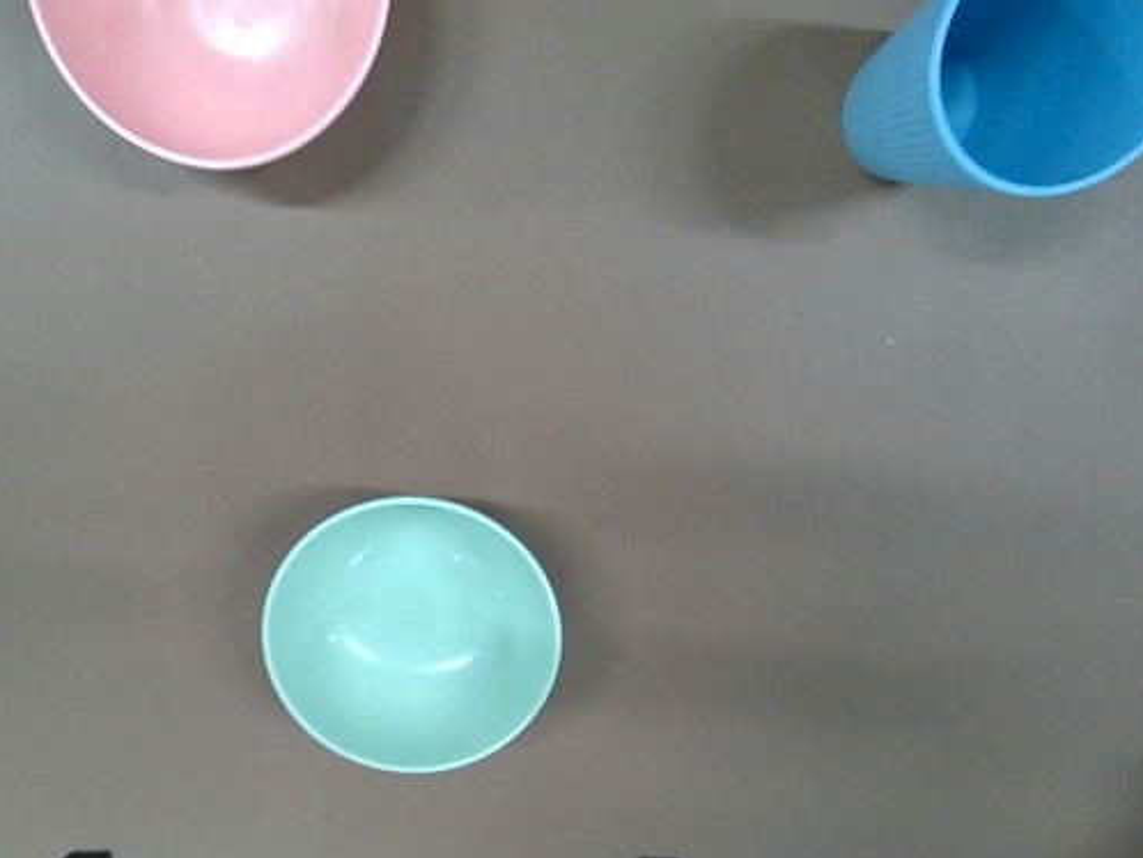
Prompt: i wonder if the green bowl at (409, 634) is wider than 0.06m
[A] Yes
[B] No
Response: [A]

